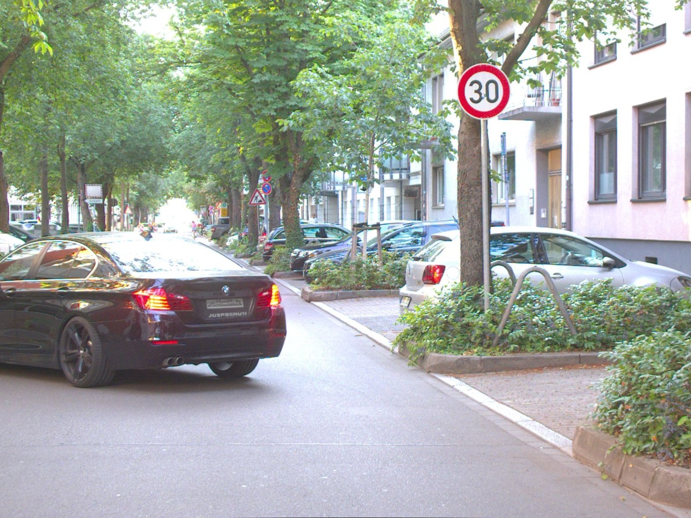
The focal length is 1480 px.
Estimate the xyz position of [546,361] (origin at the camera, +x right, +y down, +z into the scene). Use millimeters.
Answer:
(2040, 1038, 15059)

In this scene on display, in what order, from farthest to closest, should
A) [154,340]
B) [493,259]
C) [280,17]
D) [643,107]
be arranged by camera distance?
[280,17], [643,107], [493,259], [154,340]

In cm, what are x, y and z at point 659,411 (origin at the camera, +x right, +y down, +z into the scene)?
(185, 89, 873)

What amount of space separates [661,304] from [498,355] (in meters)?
2.02

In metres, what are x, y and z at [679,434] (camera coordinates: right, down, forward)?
(1.89, 0.99, 8.39)

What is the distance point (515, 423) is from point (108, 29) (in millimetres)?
27448

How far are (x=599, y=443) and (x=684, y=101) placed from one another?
19338 mm

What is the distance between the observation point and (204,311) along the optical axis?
1317 centimetres

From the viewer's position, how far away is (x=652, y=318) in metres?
15.8

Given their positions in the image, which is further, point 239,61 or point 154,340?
point 239,61

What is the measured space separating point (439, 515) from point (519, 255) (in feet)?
36.5

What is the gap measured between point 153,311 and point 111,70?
30.7 meters

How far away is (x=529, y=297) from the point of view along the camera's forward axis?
15.6 meters

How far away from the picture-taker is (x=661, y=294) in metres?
16.8

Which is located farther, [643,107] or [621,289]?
[643,107]

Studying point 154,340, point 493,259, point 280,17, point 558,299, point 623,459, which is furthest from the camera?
point 280,17

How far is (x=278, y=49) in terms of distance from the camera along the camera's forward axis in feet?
131

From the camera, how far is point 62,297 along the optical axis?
1404cm

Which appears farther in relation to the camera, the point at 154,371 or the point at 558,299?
the point at 558,299

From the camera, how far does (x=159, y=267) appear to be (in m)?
14.0

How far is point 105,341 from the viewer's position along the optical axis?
13377mm

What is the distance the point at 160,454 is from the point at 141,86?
37524 mm

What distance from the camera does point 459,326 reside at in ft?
52.4
